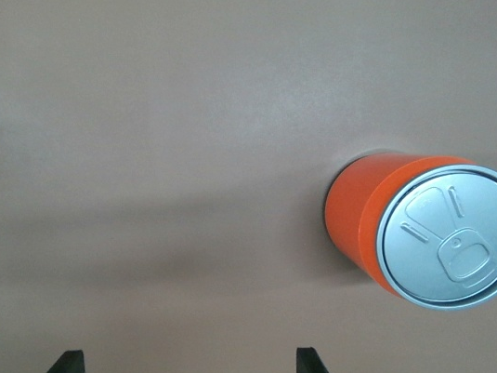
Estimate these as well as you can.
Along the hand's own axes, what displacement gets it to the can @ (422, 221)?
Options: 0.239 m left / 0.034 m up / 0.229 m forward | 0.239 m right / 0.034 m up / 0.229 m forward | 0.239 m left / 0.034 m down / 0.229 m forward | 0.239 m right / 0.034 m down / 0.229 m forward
0.239 m right / 0.034 m up / 0.229 m forward
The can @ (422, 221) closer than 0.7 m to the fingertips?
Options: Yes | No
Yes
